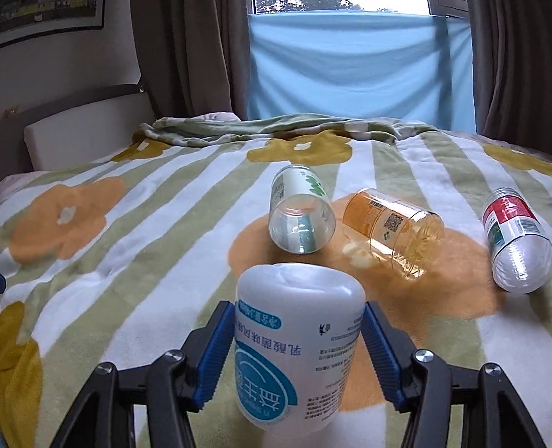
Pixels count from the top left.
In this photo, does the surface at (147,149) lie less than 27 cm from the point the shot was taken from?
No
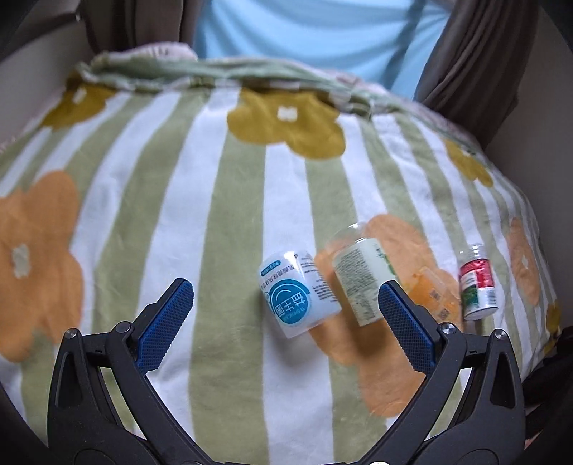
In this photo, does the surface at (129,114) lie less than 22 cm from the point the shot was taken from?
No
